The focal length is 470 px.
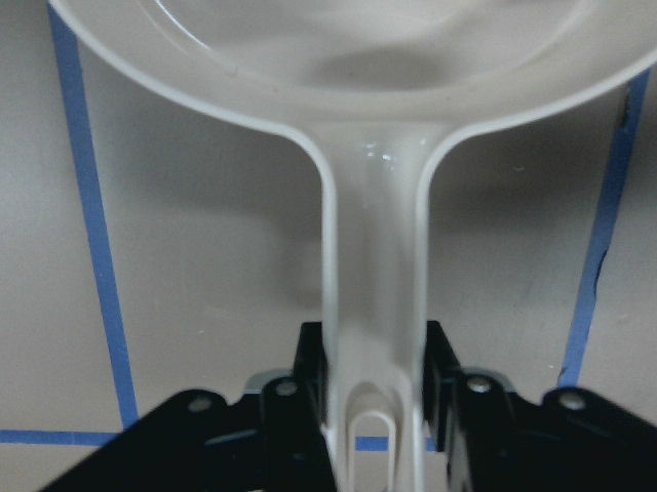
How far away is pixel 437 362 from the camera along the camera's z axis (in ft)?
0.416

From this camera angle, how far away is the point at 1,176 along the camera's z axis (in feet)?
0.703

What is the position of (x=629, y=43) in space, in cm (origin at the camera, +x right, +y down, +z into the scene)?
(9.3, -6.3, 14.8)

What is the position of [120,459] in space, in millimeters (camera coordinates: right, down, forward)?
(-39, 39, 86)

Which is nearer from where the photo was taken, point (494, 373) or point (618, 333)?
point (494, 373)

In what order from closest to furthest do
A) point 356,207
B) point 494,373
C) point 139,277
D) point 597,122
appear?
point 494,373
point 356,207
point 597,122
point 139,277

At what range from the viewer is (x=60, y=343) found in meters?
0.238

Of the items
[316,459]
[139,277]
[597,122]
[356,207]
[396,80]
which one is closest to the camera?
[316,459]

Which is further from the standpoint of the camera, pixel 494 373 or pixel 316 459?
pixel 494 373

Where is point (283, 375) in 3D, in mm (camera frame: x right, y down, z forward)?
(-12, 31, 114)

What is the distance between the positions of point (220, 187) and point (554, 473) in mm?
171

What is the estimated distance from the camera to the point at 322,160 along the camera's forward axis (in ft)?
0.470

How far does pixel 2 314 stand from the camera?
0.765 feet

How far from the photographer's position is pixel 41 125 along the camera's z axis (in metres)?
0.208

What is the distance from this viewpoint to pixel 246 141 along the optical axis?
210mm

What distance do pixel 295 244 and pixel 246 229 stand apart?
2.3 cm

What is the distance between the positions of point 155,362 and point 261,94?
14.7 cm

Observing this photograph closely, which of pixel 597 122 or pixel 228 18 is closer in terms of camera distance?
pixel 228 18

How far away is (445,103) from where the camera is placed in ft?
0.566

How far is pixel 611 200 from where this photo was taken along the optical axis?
0.217 meters

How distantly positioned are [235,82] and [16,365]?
18.7 cm

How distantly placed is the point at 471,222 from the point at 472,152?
0.032 metres
